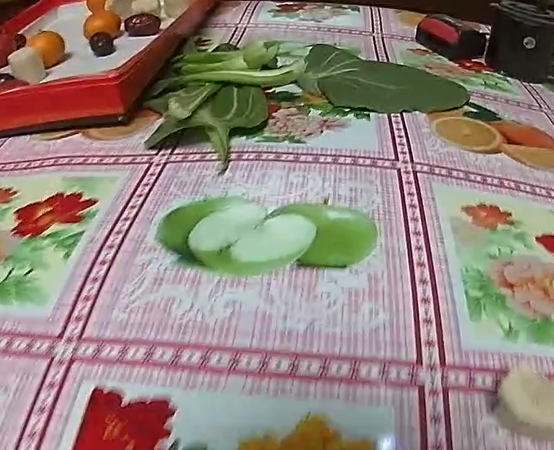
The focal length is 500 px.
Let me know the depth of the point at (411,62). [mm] 356
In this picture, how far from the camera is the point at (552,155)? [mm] 251
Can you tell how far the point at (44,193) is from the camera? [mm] 219
